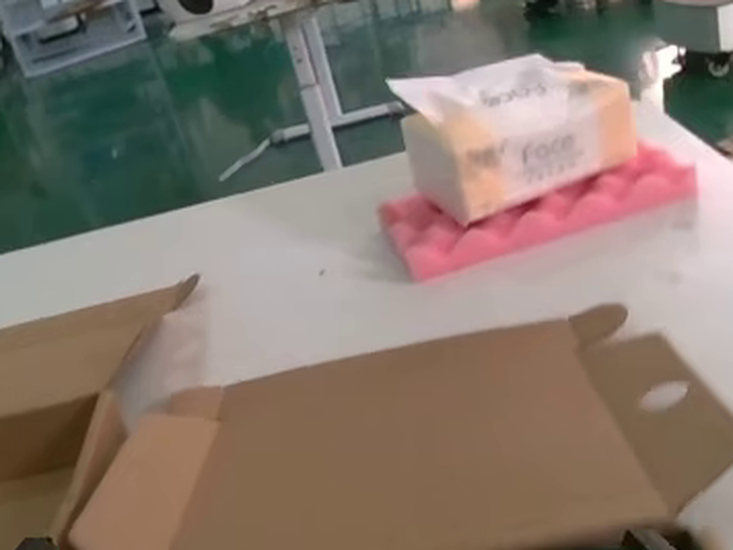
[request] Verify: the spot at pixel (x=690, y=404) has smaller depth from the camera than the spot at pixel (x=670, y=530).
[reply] no
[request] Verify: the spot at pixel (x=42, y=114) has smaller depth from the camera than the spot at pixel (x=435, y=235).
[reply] no
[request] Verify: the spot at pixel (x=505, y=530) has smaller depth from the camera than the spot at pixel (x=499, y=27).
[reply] yes
